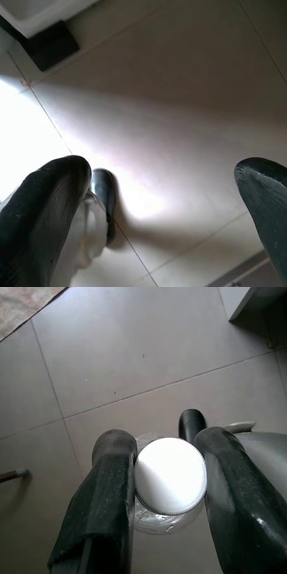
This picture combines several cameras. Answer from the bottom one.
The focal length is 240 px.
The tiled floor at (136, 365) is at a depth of 64 cm.
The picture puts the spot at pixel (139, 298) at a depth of 62 cm.
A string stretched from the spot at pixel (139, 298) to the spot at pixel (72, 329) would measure 19 cm.
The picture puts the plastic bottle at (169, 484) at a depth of 8 cm.
